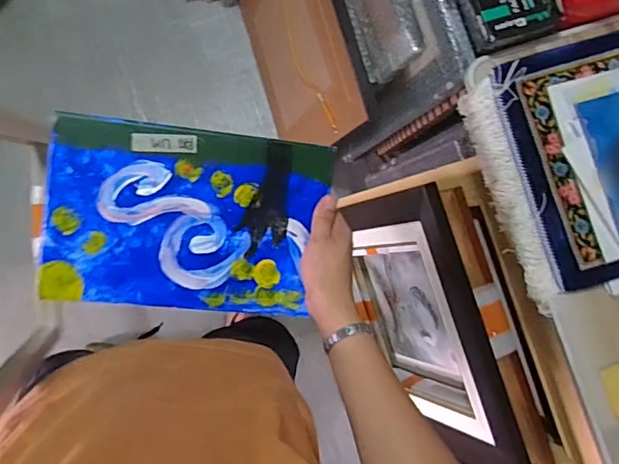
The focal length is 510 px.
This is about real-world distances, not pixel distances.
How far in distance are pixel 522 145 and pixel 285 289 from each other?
0.348 m

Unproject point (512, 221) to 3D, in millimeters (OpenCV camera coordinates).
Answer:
(253, -15, 648)

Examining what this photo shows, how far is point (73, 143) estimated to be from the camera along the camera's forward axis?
509 millimetres

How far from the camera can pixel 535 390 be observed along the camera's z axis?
2.853 ft

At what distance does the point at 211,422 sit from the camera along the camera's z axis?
45.5 cm

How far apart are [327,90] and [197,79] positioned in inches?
23.63

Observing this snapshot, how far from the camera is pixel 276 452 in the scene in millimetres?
445

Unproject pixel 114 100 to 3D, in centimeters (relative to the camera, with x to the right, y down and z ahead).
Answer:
(-53.3, -36.0, 135.4)

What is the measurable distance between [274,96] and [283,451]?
3.282 feet

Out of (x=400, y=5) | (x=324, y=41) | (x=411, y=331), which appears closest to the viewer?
(x=400, y=5)

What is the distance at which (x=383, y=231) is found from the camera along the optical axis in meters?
0.949

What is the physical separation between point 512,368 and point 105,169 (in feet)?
2.296

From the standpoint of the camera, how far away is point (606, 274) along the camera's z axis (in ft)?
2.144

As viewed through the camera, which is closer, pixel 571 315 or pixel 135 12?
pixel 571 315

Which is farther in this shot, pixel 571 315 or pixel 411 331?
pixel 411 331

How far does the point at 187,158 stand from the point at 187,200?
4.4 centimetres

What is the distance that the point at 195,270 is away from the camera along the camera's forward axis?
56.2 centimetres

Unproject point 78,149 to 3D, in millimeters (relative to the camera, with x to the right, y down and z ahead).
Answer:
(-236, -85, 512)

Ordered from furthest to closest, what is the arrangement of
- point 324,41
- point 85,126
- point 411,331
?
point 411,331
point 324,41
point 85,126

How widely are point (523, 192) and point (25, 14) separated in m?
1.384

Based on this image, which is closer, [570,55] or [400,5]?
[570,55]

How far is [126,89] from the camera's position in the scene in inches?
54.03

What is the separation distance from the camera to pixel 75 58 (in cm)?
137.7
